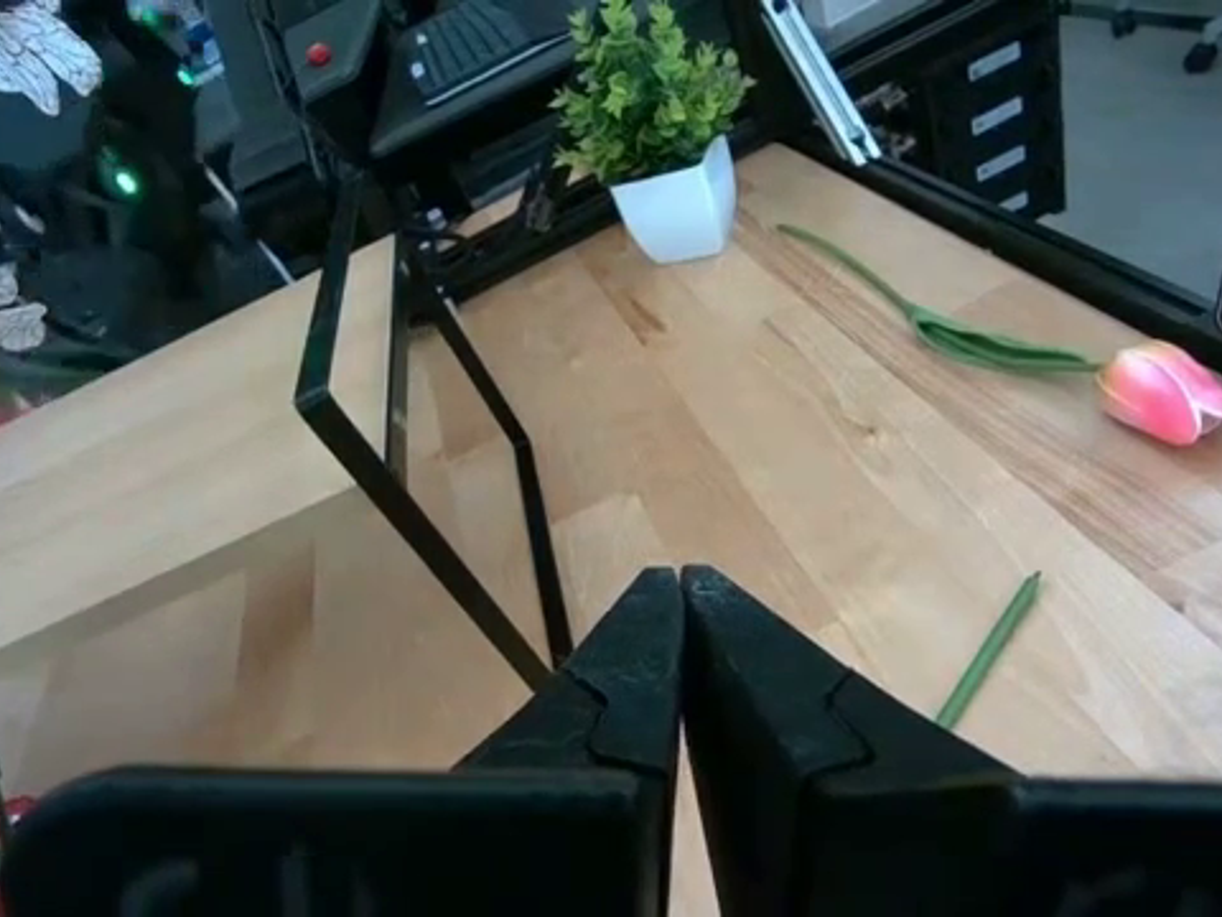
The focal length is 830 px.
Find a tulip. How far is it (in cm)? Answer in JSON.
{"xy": [1167, 396], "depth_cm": 30.7}
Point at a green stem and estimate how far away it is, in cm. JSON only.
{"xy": [1014, 620], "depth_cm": 29.4}
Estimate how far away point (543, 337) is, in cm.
58.2
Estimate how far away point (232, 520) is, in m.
0.260
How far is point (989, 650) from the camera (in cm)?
29.0
